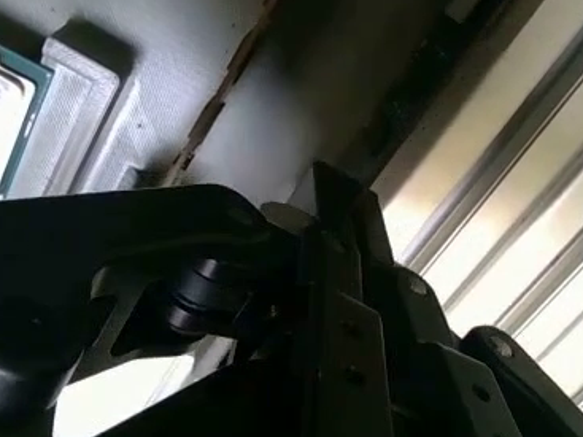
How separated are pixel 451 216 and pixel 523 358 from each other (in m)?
0.07

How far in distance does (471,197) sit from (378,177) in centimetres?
2.7

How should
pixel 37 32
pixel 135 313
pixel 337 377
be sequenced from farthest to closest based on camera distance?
pixel 37 32, pixel 135 313, pixel 337 377

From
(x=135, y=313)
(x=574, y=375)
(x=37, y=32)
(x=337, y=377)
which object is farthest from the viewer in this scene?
(x=574, y=375)

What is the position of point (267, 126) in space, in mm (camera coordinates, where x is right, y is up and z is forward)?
(-6, 22, 154)

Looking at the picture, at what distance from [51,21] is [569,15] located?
0.12 m

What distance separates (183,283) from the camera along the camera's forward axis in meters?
0.11

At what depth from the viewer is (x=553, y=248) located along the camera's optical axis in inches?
7.13

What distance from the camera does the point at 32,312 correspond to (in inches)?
2.93

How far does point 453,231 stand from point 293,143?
0.06 meters

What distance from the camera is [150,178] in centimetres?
16.0

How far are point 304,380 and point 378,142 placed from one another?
3.62 inches

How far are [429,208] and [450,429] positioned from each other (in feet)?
0.33

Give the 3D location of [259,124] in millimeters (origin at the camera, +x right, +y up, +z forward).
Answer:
(-8, 23, 154)

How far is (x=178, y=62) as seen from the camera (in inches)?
5.80

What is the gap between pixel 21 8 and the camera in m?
0.14

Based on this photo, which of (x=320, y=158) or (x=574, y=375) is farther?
(x=574, y=375)

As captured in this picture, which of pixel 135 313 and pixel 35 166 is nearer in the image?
pixel 135 313

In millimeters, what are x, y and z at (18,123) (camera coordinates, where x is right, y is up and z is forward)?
(-62, 22, 144)

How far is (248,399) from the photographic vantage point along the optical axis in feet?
0.27

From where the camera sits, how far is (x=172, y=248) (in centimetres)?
9.7

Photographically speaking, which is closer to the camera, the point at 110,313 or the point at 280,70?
the point at 110,313

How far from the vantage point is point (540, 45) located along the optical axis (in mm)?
153
